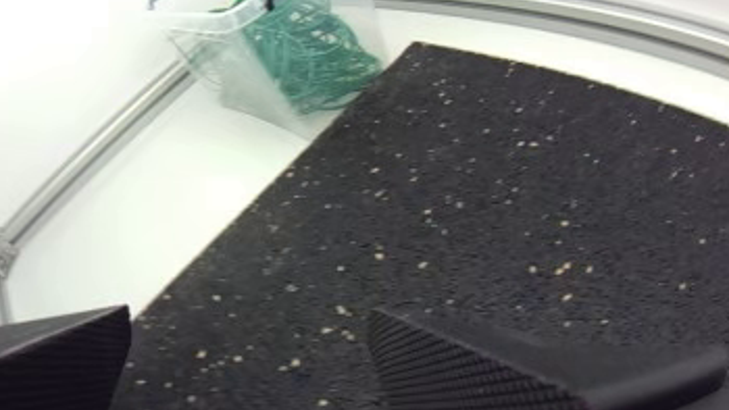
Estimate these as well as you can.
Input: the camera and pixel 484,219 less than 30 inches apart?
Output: Yes
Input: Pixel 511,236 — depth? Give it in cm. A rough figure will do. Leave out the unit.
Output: 33
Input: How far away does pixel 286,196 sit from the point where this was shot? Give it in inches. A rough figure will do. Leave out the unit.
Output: 17
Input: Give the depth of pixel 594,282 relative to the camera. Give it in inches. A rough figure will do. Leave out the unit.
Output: 11
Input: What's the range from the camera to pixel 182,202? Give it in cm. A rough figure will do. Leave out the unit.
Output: 51
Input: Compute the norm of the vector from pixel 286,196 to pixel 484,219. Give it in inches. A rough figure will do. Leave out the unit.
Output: 7
